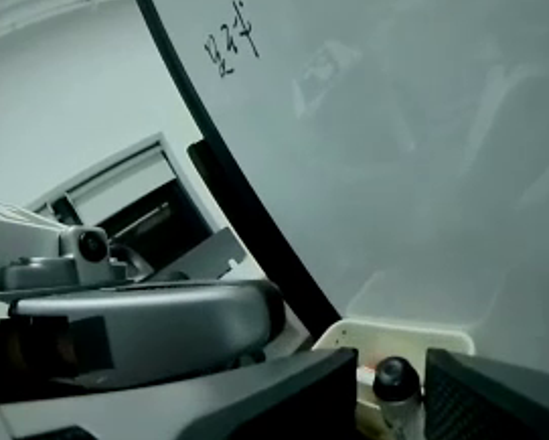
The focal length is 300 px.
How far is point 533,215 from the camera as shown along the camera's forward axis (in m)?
0.077

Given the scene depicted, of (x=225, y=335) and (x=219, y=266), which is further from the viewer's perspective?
(x=219, y=266)

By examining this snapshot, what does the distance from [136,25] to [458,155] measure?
8.684 ft

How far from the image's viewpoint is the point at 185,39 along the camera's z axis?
0.184 metres

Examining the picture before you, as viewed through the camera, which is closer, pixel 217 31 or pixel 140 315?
pixel 140 315

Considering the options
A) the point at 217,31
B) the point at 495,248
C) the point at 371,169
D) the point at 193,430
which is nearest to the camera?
the point at 193,430

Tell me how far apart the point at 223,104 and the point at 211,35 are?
40 millimetres

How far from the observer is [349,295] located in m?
0.199

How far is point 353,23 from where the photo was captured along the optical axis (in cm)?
9.4

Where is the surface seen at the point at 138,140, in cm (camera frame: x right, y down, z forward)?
(-93.0, -50.7, 211.7)

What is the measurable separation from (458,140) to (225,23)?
0.130 metres

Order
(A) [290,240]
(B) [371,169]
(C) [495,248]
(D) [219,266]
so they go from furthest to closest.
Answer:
1. (D) [219,266]
2. (A) [290,240]
3. (B) [371,169]
4. (C) [495,248]

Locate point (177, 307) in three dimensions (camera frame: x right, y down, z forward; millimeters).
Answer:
(-35, 30, 111)

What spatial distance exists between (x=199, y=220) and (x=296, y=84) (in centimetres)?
228.9

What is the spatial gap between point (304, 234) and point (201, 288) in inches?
3.71

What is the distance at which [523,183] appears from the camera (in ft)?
0.245

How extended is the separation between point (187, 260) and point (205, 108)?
1855 mm

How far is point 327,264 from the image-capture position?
0.197 m

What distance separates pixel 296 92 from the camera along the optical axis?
0.439 ft

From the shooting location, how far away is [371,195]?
133mm

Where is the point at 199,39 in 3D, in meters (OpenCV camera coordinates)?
(-0.050, -0.102, 0.172)

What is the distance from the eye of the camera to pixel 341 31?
0.099m

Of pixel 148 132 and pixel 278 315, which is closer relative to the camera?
pixel 278 315
